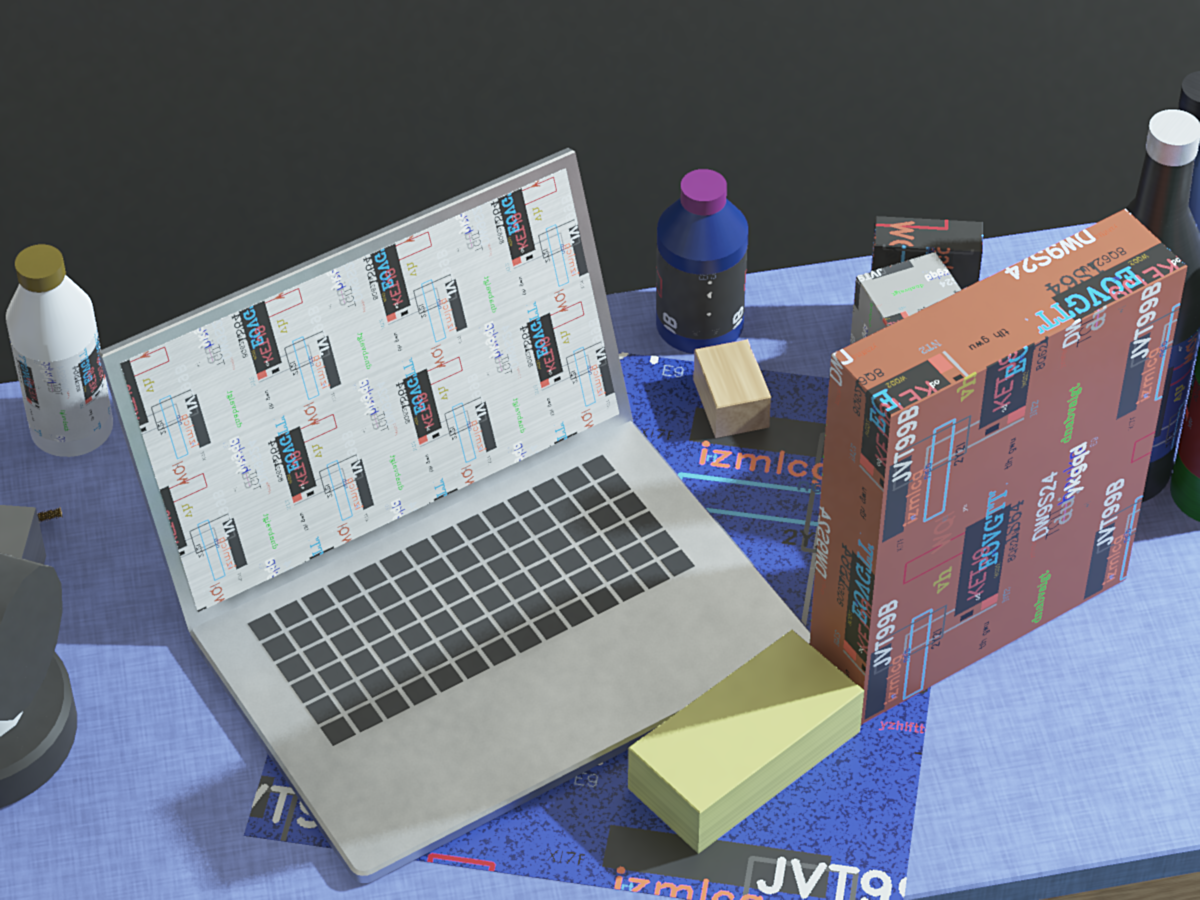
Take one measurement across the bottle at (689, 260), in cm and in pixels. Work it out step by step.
True size ≈ 5.9 cm
Edge pixels: (657, 260), (746, 262)
Size in pixels = √((746 - 657)² + (262 - 260)²) = 89 px
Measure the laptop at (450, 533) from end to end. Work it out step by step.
True size ≈ 35.2 cm
Edge pixels: (315, 258), (570, 778)
Size in pixels = √((570 - 315)² + (778 - 258)²) = 579 px
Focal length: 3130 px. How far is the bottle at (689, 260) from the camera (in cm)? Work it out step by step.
Depth = focal length · true size / size in pixels = 3130 · 5.9 / 89 = 207.5 cm
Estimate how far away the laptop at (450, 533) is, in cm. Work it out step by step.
Depth = focal length · true size / size in pixels = 3130 · 35.2 / 579 = 190.3 cm
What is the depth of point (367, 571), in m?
1.990
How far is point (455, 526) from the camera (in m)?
2.016
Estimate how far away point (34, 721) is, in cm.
188.8
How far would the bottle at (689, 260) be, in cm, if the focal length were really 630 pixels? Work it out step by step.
Depth = focal length · true size / size in pixels = 630 · 5.9 / 89 = 41.8 cm
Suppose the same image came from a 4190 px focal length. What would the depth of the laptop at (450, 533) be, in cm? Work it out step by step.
Depth = focal length · true size / size in pixels = 4190 · 35.2 / 579 = 254.7 cm
